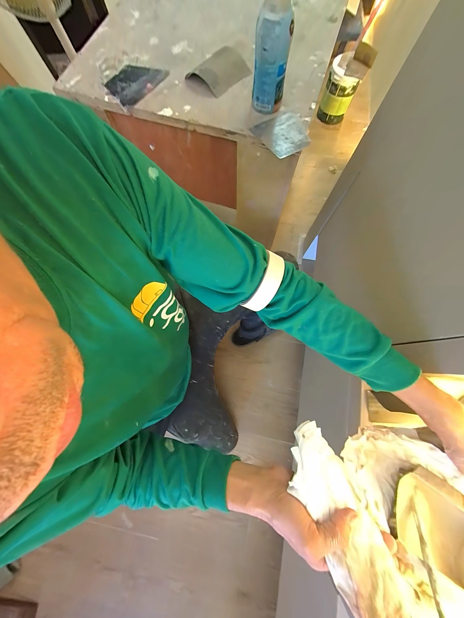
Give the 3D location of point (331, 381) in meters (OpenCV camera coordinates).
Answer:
(0.219, 0.159, 0.455)

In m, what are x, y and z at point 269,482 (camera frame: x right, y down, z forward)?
(0.049, 0.229, 0.273)

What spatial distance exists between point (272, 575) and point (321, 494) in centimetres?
84.6

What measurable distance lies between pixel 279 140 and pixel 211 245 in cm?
33.9

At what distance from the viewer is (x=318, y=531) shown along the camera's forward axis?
0.222m

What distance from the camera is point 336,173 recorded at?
44.88 inches

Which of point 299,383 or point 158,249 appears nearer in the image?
point 158,249

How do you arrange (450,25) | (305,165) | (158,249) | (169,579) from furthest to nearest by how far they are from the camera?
1. (305,165)
2. (169,579)
3. (450,25)
4. (158,249)

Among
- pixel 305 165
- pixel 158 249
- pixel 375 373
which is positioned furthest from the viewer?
pixel 305 165

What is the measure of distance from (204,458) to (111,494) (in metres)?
0.128

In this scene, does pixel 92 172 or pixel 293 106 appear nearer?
pixel 92 172

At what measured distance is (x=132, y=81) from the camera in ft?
1.470

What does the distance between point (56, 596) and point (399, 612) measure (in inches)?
45.63

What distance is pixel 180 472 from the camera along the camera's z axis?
0.308m

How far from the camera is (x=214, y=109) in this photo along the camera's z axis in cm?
43.3

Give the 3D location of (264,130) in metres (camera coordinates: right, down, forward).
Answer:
(0.067, -0.367, 0.427)

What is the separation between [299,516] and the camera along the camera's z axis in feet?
0.754

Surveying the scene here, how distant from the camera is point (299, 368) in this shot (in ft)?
2.907

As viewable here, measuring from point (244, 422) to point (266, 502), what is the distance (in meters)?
0.625

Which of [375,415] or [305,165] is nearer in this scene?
[375,415]

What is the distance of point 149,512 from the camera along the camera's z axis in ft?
2.536

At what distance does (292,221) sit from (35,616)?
1.817 meters

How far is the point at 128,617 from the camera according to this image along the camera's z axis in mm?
695
